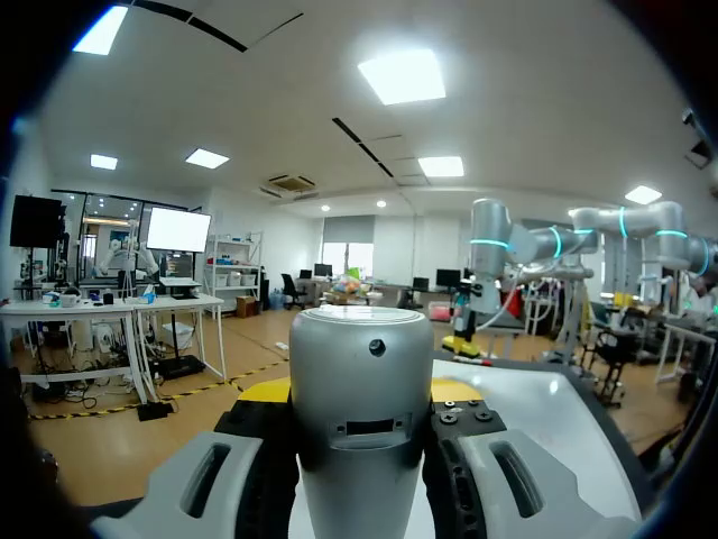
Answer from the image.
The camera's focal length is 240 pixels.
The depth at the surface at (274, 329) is 3.58 m.
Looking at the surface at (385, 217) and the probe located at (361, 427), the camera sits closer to the probe located at (361, 427).
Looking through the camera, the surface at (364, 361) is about 0.07 m away.
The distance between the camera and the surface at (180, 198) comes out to 3.91 m.
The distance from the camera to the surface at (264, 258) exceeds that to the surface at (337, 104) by 3.17 m.
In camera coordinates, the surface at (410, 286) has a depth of 4.87 m.
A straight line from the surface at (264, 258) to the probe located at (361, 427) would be 5.45 m long.
